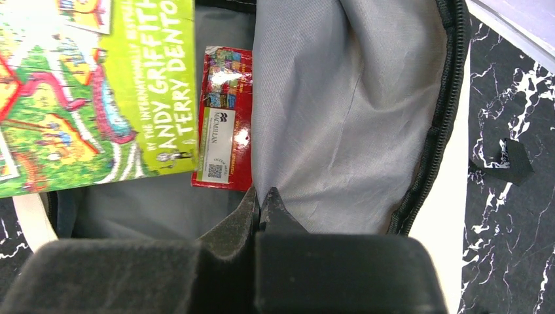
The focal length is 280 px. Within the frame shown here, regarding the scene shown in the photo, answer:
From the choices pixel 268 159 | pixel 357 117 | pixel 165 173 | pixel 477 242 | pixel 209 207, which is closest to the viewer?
pixel 268 159

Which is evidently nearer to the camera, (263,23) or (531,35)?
(263,23)

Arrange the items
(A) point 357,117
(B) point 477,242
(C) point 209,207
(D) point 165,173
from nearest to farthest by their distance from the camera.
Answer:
1. (A) point 357,117
2. (D) point 165,173
3. (C) point 209,207
4. (B) point 477,242

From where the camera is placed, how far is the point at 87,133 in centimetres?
15.4

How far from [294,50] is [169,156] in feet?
0.35

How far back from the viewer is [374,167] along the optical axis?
14.9 centimetres

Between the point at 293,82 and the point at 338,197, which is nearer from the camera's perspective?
the point at 293,82

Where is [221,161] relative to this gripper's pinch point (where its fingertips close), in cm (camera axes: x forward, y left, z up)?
(10.8, 4.3, 1.6)

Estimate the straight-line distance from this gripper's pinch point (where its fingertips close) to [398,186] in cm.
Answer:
7.3

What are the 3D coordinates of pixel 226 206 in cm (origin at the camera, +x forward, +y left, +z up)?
(27.0, 4.9, -4.4)

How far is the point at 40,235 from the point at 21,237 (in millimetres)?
50

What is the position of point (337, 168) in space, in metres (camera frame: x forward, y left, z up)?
(0.150, -0.031, -0.004)

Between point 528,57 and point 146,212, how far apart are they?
48.5 centimetres

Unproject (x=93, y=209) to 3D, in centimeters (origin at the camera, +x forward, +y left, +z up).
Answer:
(25.2, 16.6, -4.5)

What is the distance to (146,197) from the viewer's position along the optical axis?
25.9 cm

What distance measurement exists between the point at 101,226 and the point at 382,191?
24.0cm

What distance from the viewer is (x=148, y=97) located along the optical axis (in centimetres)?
16.7

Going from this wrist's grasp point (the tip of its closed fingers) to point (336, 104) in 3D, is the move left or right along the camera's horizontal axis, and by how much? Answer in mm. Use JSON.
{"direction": "right", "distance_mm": 38}

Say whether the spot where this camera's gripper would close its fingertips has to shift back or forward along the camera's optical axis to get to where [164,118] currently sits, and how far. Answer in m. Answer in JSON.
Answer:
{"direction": "forward", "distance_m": 0.026}

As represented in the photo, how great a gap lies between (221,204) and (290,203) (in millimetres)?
142

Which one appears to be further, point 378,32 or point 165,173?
point 165,173

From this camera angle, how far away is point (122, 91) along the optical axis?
15.9 centimetres

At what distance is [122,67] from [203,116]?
4.09 inches

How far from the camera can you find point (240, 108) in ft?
0.85

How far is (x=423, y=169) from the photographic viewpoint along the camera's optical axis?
148 mm

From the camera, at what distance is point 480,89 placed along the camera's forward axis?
345 millimetres

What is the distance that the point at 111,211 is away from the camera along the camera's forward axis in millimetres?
254
